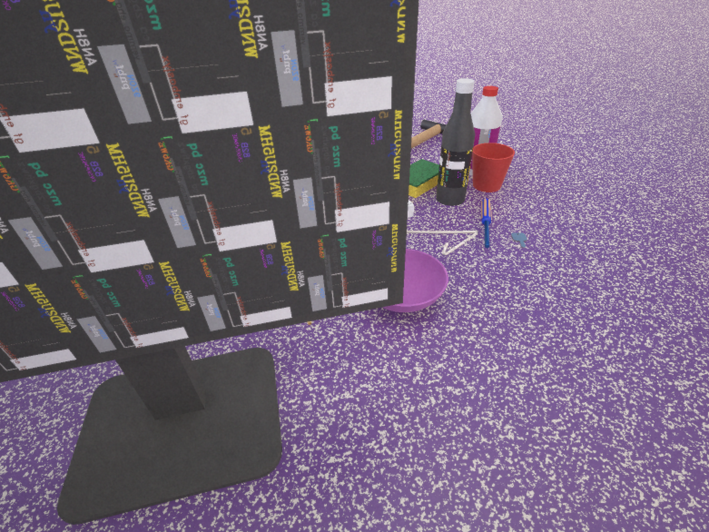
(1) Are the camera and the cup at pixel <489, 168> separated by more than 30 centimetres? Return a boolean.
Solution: True
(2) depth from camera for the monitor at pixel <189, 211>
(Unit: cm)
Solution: 29.7
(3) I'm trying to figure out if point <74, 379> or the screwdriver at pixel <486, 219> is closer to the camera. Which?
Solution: point <74, 379>
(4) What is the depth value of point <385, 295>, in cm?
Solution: 39.9
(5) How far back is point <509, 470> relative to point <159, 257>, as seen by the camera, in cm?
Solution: 8.8
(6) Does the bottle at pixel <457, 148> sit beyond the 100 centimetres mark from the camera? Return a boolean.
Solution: False
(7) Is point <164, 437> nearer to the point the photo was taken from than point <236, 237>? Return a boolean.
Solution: False
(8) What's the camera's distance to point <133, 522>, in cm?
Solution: 37.9
